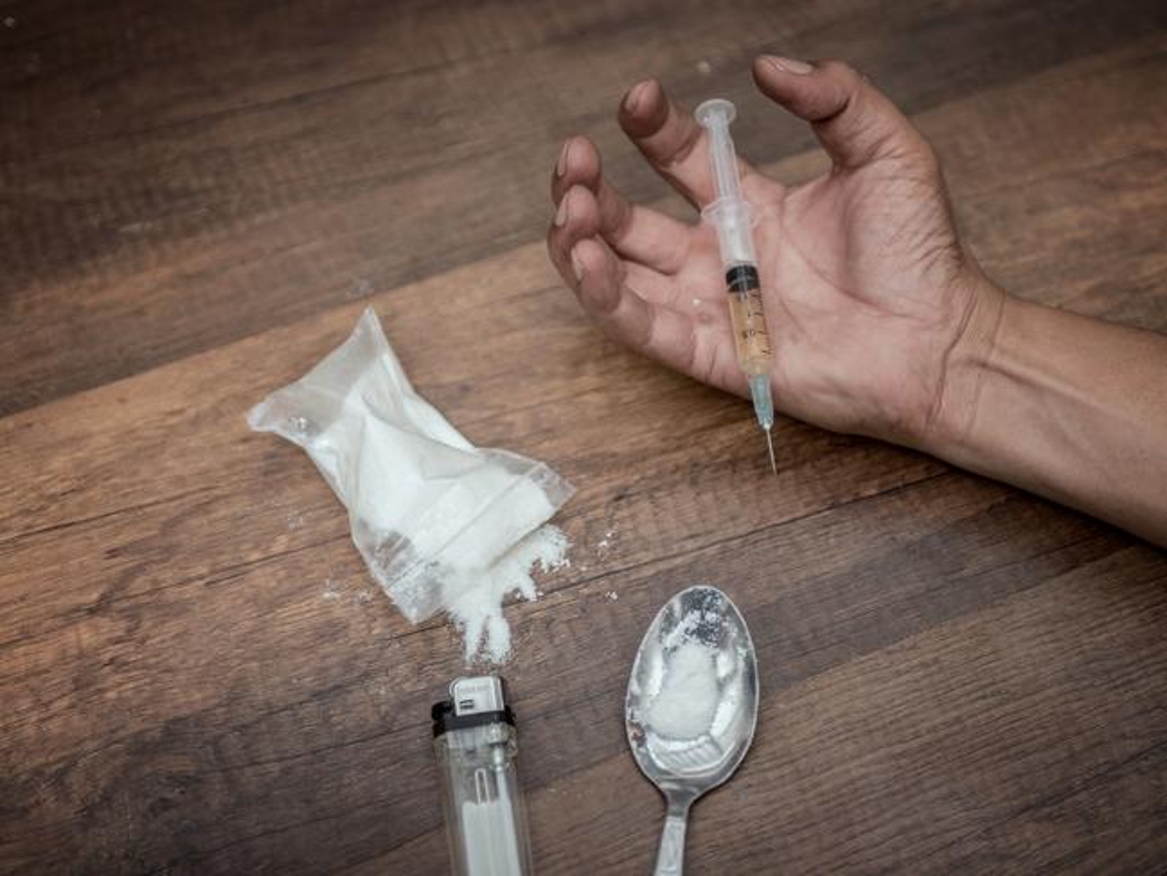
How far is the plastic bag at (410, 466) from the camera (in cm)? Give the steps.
Endpoints: (318, 362), (492, 568)
Real span ≈ 9.0 cm
Span in pixels = sqrt((492 - 318)^2 + (568 - 362)^2) = 270 px
Focal length ≈ 1010 px
Distance from the camera = focal length * real span / span in pixels = 1010 * 9.0 / 270 = 33.7 cm
